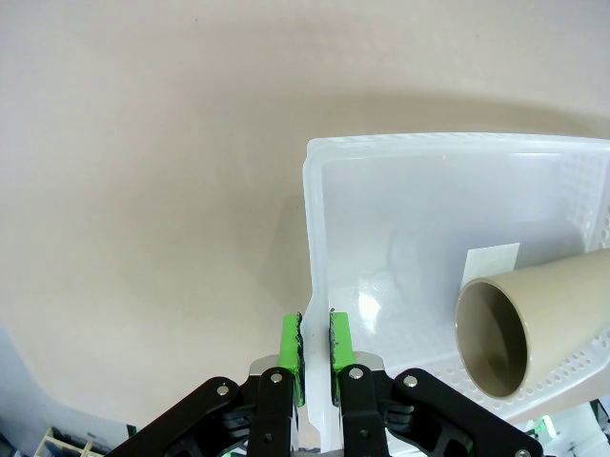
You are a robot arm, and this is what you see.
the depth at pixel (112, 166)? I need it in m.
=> 0.209 metres.
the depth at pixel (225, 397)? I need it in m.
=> 0.093 metres.
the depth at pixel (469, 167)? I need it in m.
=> 0.188 metres.
